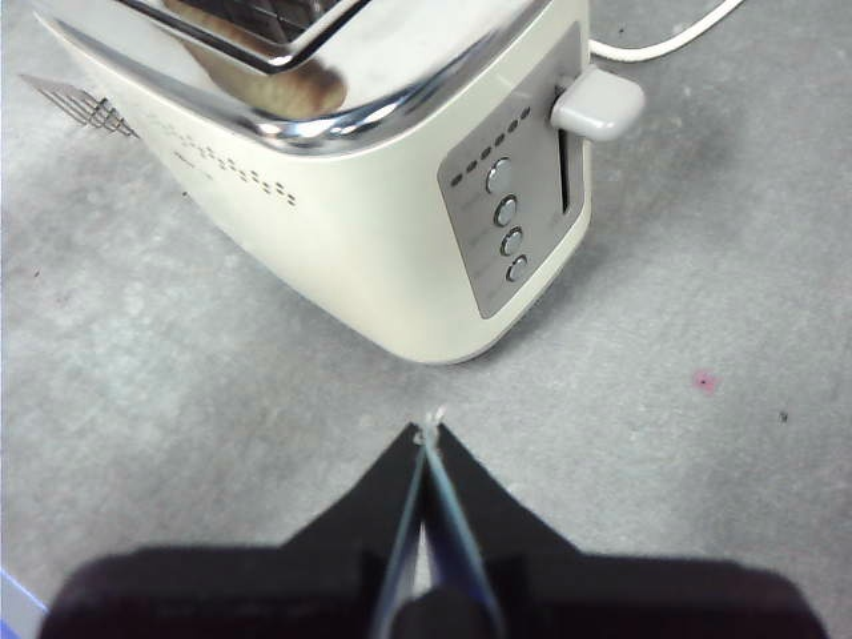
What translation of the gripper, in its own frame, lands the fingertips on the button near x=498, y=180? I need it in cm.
2.5 centimetres to the right / 3.8 centimetres up / 12.1 centimetres forward

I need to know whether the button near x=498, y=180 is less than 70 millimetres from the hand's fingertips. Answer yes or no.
no

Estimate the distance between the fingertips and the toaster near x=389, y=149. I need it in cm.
9.8 centimetres

